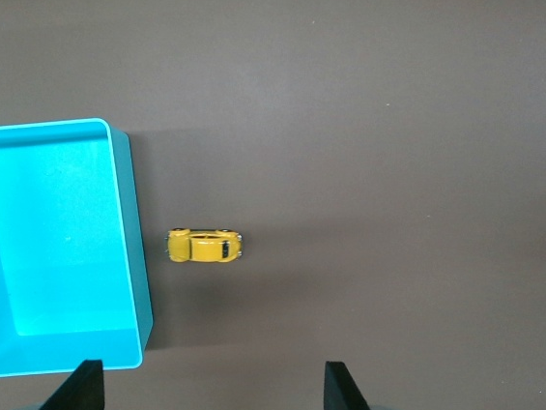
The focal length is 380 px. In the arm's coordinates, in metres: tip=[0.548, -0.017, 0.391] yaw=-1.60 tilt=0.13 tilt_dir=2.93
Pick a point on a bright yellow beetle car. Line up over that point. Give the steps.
Bright yellow beetle car: pixel (186, 245)
Going straight down, the gripper lands at: (238, 212)
Gap right in the picture ~ -0.075 m
Gap up in the picture ~ -0.039 m
Picture right, in the arm's axes = (cos(yaw), sin(yaw)) = (cos(-1.60), sin(-1.60)) = (-0.029, -1.000)
Picture up, in the arm's axes = (-sin(yaw), cos(yaw)) = (1.000, -0.029)
Move = gap right * picture right + gap up * picture up = -0.075 * (-0.029, -1.000) + (-0.039) * (1.000, -0.029) = (-0.037, 0.076) m
New position = tip + move = (0.548, -0.017) + (-0.037, 0.076) = (0.511, 0.059) m
Length of the move = sqrt((-0.037)**2 + 0.076**2) = 0.085 m
Lined up before moving (within 0.02 m)? 0.085 >= 0.02, so no
